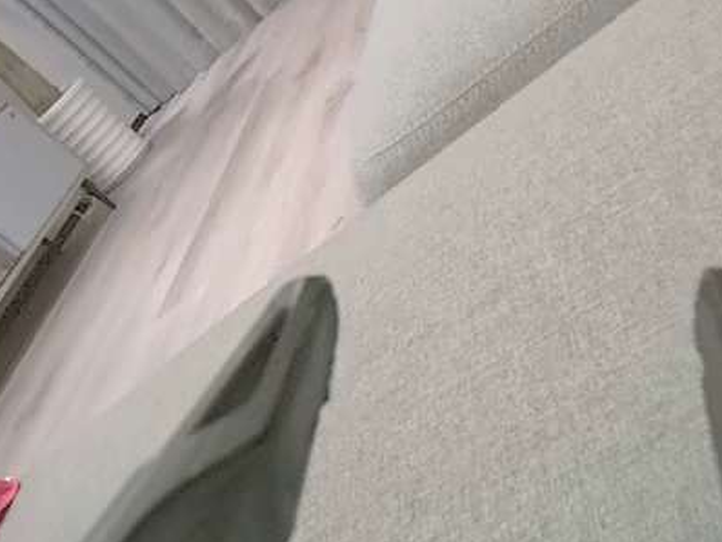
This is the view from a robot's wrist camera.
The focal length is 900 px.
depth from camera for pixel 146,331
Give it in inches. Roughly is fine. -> That's 80 in.
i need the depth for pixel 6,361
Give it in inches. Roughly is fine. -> Around 111 in.
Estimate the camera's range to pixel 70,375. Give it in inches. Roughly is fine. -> 88 in.
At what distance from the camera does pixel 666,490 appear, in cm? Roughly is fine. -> It's roughly 19 cm from the lens.
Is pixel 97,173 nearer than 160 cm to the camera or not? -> no
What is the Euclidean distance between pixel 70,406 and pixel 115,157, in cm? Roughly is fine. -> They're about 165 cm apart.
